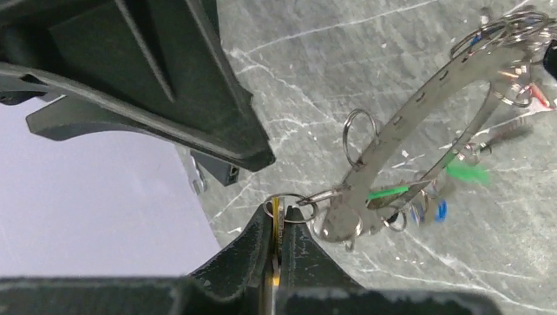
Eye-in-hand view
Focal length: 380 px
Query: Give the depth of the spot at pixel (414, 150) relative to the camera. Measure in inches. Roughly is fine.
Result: 15 in
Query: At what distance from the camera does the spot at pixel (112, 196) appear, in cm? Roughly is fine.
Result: 64 cm
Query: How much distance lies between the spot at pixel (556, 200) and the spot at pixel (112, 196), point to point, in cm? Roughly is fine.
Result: 62 cm
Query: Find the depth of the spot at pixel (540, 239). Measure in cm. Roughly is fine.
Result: 31 cm
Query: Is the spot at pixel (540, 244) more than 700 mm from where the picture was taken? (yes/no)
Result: no
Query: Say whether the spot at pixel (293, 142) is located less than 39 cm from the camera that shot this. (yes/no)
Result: no
